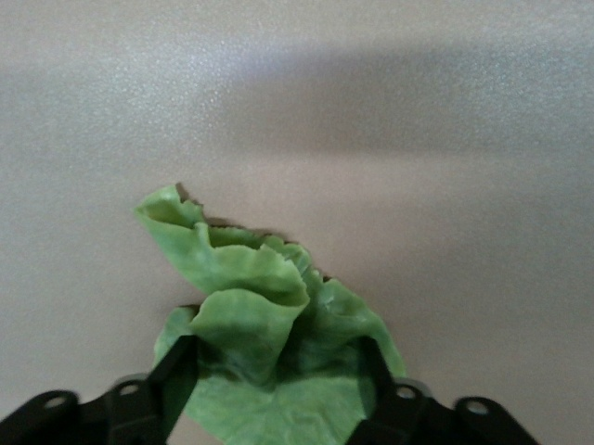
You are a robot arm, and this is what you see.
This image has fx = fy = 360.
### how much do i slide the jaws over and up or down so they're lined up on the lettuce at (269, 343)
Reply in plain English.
0.1 cm to the left and 2.3 cm up in the gripper frame.

